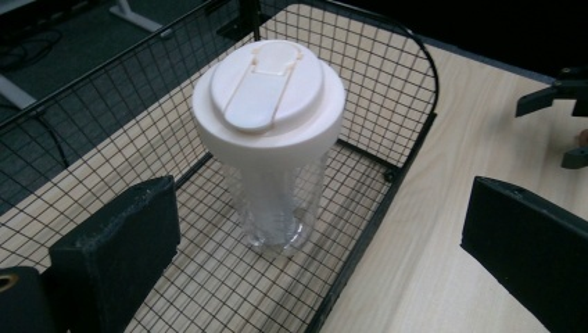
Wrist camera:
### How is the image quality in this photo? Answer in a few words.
Slightly soft and grainy

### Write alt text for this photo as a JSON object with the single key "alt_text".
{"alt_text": "A clear container with a white lid stands in a black wire basket on a light wood table, seen between two dark gripper fingers."}

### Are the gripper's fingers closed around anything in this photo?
No, the gripper's fingers are wide apart and not holding anything.

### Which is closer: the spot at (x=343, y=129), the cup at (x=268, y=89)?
The cup at (x=268, y=89)

